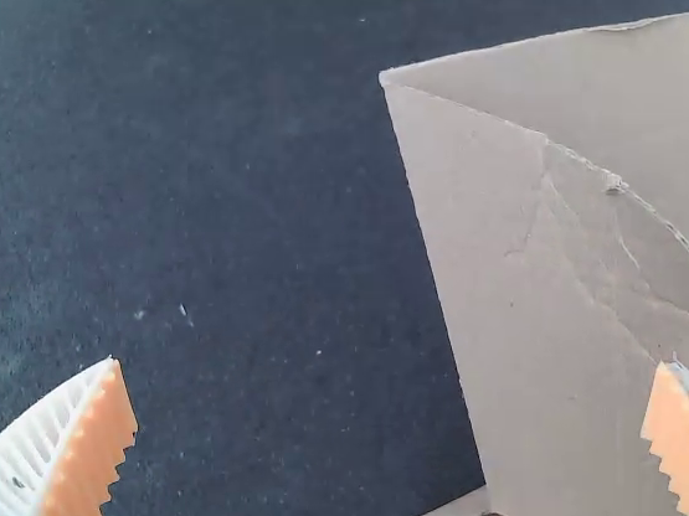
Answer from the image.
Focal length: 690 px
the depth at the point at (401, 509)? No need to be exact. Spell it out. Answer: Ten inches
Where along the depth axis is the point at (5, 65), counting from the camera? No need to be exact. Spell it out. Answer: Thirteen inches
depth check: the point at (359, 156) vs the point at (586, 408), which is farther Answer: The point at (359, 156)
Guess how far the point at (386, 352) is from the lens. No need to be exact. Spell it out. Answer: Twelve inches
Could you figure out which of the point at (513, 259) and the point at (55, 251) is farther away? Answer: The point at (55, 251)
